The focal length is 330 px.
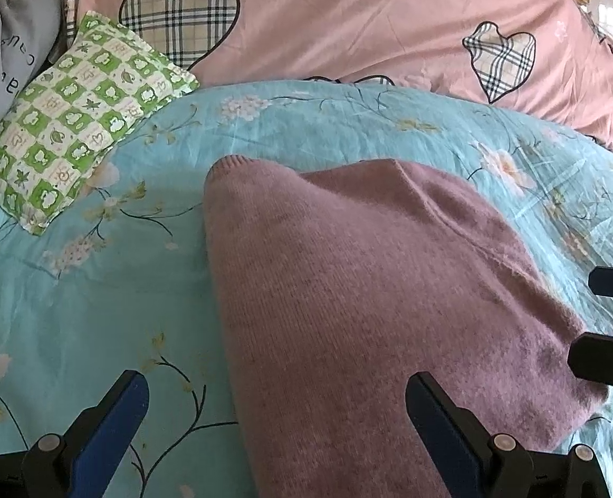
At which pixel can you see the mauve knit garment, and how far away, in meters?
(367, 317), 0.155 meters

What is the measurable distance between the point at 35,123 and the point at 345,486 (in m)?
0.508

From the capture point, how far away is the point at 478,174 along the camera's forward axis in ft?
1.261

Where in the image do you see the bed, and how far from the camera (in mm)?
(46, 296), 220 mm

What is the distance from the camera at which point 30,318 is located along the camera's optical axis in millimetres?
200

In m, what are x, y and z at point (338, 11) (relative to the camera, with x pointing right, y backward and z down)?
(0.061, -0.421, -0.383)

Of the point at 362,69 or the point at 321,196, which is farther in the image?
the point at 362,69

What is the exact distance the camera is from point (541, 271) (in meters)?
0.276

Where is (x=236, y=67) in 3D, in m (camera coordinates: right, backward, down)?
(-0.111, -0.482, -0.311)

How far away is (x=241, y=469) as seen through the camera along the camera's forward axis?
0.466 feet

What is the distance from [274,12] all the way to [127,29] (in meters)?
0.252

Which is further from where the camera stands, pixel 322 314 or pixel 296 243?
pixel 296 243

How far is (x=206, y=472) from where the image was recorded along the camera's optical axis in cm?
13.8

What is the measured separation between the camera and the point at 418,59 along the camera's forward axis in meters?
0.488

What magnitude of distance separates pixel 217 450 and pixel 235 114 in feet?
1.349

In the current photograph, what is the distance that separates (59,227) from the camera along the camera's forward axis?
291 mm

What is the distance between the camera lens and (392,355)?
0.468 ft

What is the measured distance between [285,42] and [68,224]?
1.381ft
